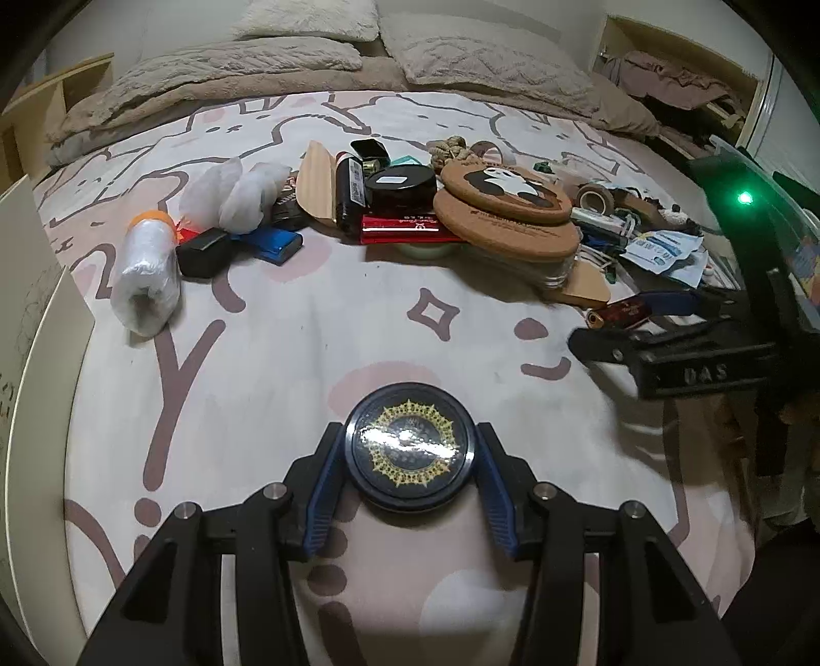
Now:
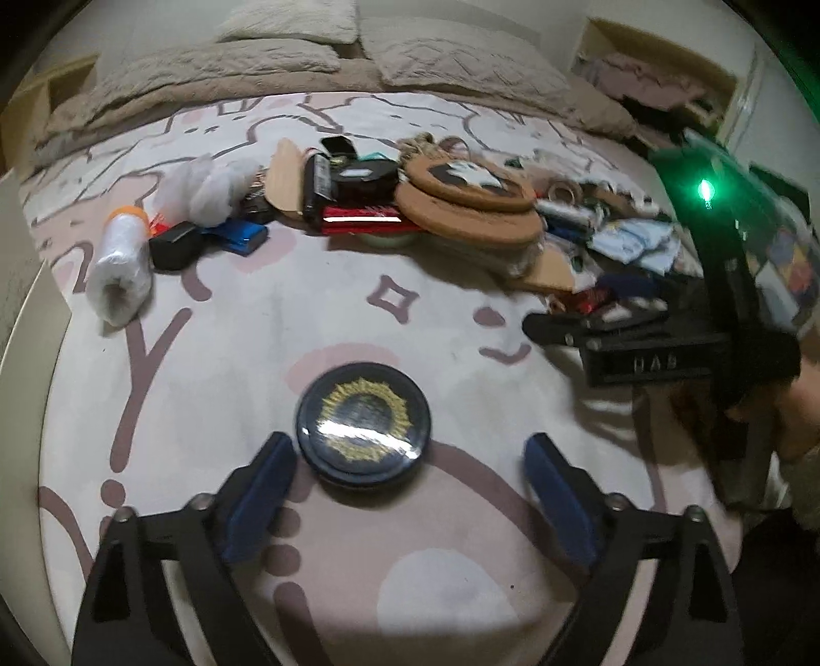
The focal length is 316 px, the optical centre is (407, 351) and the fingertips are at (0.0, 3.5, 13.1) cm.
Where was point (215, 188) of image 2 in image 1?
[245, 194]
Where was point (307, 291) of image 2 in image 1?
[345, 304]
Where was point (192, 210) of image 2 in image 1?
[222, 217]
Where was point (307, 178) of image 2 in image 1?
[340, 184]
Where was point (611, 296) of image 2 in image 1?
[645, 309]
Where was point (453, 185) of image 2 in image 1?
[491, 194]
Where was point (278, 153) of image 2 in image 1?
[308, 157]
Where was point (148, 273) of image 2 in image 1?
[177, 282]
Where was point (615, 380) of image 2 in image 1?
[666, 394]
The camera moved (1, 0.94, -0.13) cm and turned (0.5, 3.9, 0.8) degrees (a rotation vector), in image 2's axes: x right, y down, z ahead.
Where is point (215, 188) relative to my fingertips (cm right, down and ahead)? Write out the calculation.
Match in image 1: (245, 194)
Lens distortion: too large to triangulate
Depth by eye ≈ 15.1 cm
Right of the camera ≈ -12.0 cm
Down from the camera ≈ -10.2 cm
From the fingertips = (right, down, depth) - fingertips = (-12.0, -10.2, 15.1) - (0.0, 3.5, 13.1) = (-12.0, -13.7, 2.0) cm
Between the fingers? no
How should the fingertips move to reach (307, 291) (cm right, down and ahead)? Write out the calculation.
Match in image 1: (345, 304)
Lens distortion: too large to triangulate
Depth by eye ≈ 16.0 cm
Right of the camera ≈ -5.3 cm
Down from the camera ≈ -3.2 cm
From the fingertips = (right, down, depth) - fingertips = (-5.3, -3.2, 16.0) - (0.0, 3.5, 13.1) = (-5.3, -6.7, 2.9) cm
Between the fingers? no
